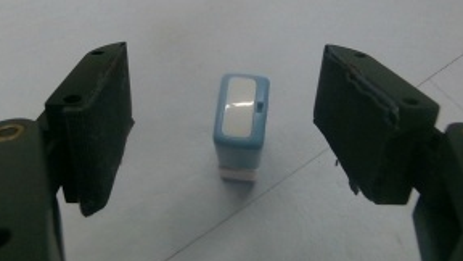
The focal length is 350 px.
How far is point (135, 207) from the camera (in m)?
0.15
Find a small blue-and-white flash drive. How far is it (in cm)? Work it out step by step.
Position in the image: (245, 89)
Edges: (216, 124), (264, 129)
Size in the image = √((264 - 216)² + (129 - 124)²) = 48 px
Real size ≈ 1.3 cm
Depth = focal length · real size / size in the image = 350 · 1.3 / 48 = 9.5 cm
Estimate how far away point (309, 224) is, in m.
0.14
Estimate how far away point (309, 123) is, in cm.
15.4
